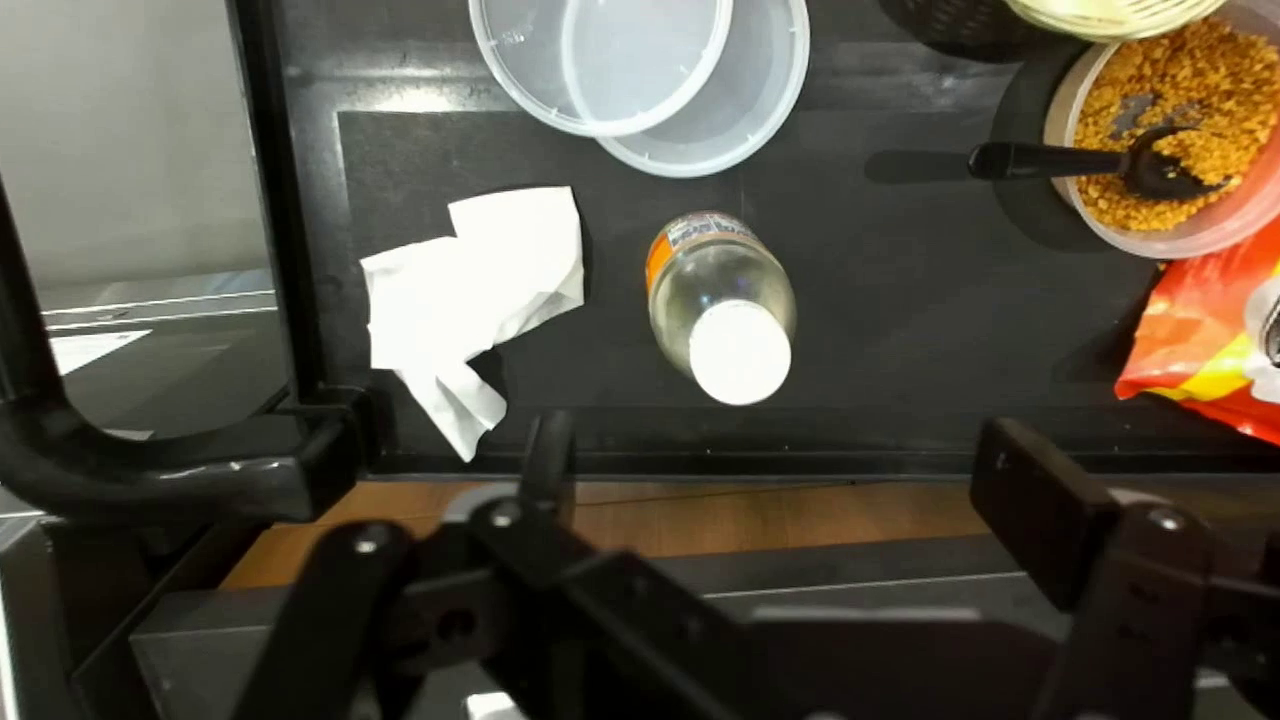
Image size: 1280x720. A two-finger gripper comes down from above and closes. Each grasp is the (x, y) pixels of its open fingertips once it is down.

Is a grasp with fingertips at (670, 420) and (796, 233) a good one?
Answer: Yes

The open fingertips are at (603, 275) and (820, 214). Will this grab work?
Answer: No

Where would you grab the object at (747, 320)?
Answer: [[643, 339], [810, 289]]

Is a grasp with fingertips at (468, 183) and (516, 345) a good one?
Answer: Yes

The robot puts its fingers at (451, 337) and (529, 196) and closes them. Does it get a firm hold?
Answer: No

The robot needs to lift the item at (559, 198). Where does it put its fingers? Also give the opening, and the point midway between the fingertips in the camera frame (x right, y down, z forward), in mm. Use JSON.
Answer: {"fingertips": [[468, 183], [507, 348]], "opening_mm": 90, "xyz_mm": [-81, -48, 389]}

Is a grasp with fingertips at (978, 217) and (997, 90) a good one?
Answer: Yes

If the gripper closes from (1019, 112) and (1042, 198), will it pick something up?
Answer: Yes

